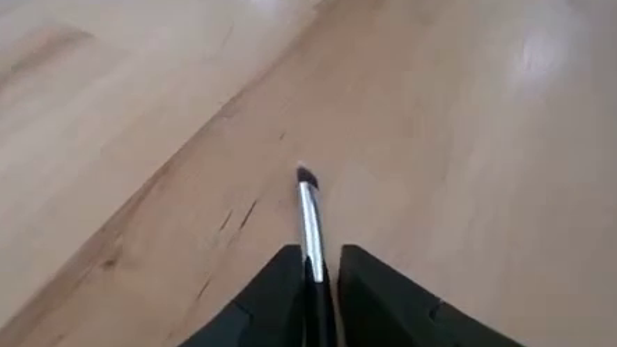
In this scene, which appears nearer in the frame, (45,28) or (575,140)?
(575,140)

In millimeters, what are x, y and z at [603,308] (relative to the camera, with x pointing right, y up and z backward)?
(55, -25, -86)

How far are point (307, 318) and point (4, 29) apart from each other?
0.421 feet

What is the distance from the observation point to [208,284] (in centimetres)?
8.6

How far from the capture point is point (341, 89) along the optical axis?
0.404 ft

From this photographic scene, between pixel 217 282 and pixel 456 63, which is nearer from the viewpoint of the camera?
pixel 217 282

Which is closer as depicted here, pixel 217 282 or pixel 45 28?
pixel 217 282

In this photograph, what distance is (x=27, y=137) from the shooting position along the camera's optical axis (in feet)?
0.354

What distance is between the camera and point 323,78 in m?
0.126

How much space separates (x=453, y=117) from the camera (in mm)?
118

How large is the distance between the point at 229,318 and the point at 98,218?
0.141 feet

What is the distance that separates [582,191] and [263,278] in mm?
74

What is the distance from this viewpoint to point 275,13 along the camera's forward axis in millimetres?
145

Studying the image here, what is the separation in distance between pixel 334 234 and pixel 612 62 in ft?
0.337

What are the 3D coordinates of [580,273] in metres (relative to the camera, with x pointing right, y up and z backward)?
(0.053, -0.020, -0.091)

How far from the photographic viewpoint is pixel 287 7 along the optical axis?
148 millimetres

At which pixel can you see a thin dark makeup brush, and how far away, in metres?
(311,222), 0.096 metres

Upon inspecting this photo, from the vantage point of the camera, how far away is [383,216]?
3.84 inches
